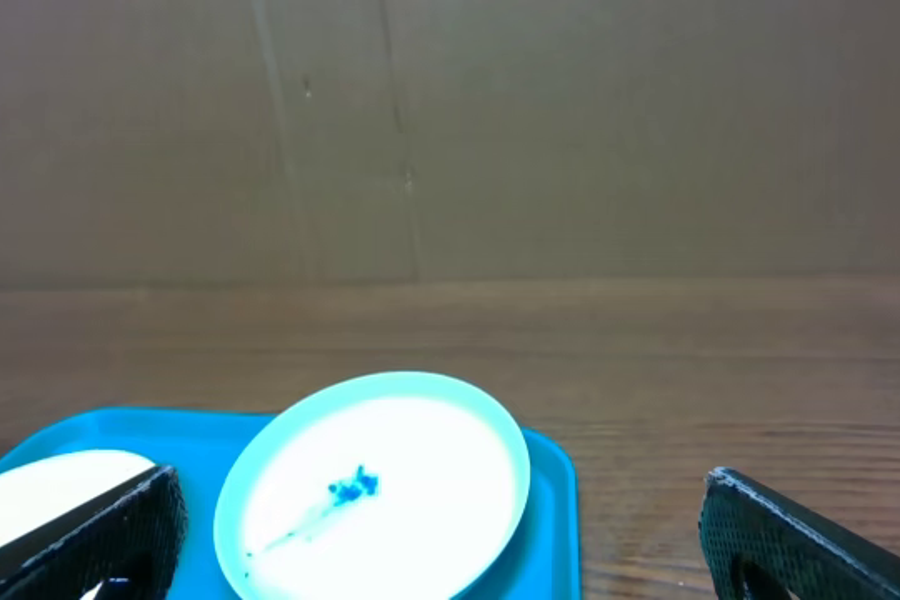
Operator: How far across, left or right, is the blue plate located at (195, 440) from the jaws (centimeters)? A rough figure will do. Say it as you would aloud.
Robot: left nineteen centimetres
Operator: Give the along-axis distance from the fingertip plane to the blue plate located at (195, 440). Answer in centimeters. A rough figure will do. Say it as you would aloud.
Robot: twenty-six centimetres
